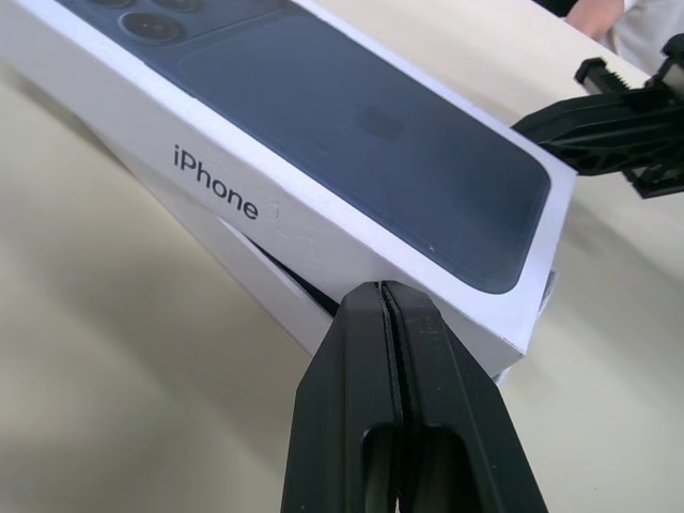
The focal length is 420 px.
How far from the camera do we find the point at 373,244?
9.8 centimetres

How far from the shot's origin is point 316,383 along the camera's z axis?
0.07 metres

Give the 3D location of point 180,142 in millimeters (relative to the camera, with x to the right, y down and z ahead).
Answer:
(-43, -31, 110)

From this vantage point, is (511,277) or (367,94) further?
(367,94)

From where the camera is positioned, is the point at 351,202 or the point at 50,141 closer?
the point at 351,202

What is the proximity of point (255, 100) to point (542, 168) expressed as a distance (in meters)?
0.10

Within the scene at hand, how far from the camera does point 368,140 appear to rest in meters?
0.12

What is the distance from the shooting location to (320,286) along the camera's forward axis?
113 mm

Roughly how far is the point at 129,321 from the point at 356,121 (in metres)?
0.09

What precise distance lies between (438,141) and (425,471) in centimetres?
10.7

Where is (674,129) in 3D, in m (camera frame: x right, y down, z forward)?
(0.135, -0.053, 0.167)

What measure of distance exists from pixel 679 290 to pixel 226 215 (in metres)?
0.24

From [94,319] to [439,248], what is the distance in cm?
9.2

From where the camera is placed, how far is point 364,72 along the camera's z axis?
0.494 feet

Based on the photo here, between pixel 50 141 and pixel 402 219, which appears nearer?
pixel 402 219

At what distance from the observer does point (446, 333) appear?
74 millimetres

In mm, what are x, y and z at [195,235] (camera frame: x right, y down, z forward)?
(-48, -8, 136)

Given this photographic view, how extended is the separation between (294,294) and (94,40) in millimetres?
89

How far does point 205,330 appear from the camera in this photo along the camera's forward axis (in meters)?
0.12

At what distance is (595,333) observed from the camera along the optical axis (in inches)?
6.92

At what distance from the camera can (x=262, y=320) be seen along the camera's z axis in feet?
0.42
